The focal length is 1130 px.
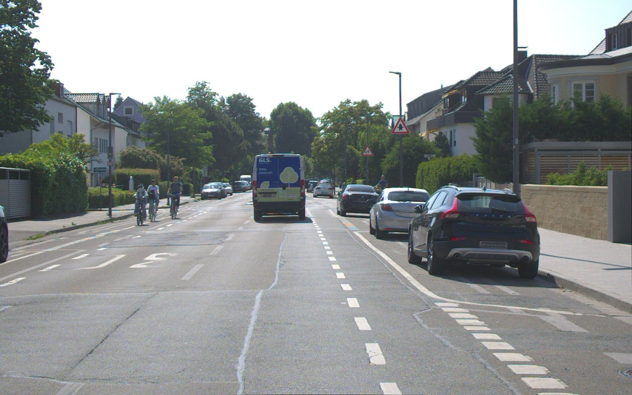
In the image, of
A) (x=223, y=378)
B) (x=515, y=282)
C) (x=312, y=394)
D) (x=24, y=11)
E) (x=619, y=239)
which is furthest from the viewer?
(x=24, y=11)

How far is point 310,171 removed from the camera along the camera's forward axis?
43.0 m

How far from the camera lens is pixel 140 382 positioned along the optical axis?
8.62m

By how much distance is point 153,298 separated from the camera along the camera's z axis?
1472cm

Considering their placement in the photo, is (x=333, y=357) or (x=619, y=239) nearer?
(x=333, y=357)

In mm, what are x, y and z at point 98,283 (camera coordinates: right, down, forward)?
(-3258, 1361, 17097)

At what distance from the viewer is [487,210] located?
58.2 feet

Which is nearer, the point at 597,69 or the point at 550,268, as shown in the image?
the point at 550,268

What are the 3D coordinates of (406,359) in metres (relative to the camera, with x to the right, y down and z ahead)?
(0.81, 1.44, 9.87)

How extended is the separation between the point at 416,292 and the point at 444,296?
1.70 feet

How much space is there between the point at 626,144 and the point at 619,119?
2.19 m

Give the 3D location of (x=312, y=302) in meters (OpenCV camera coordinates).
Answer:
(-0.01, 1.37, 14.23)

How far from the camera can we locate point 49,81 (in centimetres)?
6055

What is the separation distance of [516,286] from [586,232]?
40.0 ft

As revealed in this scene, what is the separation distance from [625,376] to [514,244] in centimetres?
873

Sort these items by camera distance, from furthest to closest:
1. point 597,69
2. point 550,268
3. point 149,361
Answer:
point 597,69
point 550,268
point 149,361

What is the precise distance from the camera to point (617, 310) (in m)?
14.3

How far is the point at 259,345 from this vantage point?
34.9ft

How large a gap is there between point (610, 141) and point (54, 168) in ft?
73.4

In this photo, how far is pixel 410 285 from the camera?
54.6 feet

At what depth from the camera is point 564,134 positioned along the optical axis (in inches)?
1574

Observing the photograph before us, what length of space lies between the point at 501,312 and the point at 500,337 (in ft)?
7.20

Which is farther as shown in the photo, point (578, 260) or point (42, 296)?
point (578, 260)
